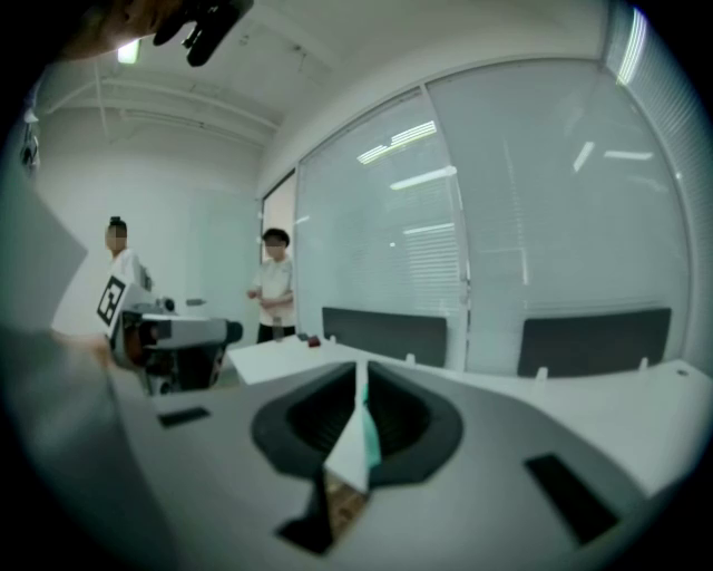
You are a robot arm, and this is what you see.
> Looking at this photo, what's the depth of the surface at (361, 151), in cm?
Approx. 97.0 centimeters
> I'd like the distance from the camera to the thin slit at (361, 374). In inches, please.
Approx. 27.9 inches
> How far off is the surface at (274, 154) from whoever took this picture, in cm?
Approx. 188.2 centimeters
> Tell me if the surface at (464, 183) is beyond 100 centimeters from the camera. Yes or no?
No
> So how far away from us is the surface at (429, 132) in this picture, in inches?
Approx. 27.0 inches
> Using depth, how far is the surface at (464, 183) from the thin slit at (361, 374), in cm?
Approx. 98.3 centimeters
